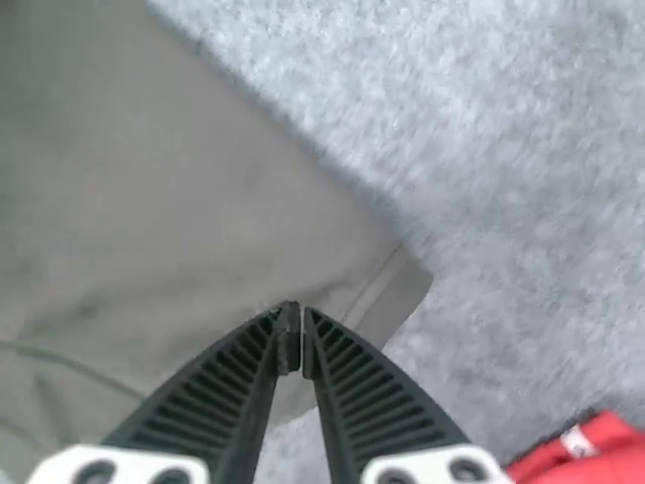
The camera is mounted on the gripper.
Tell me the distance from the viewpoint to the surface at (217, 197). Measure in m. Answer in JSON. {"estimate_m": 0.195}
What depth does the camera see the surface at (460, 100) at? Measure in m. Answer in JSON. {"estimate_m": 0.194}
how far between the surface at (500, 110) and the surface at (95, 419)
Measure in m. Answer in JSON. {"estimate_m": 0.225}
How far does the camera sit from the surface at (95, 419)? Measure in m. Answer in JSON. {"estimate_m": 0.204}
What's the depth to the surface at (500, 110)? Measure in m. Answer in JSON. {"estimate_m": 0.197}
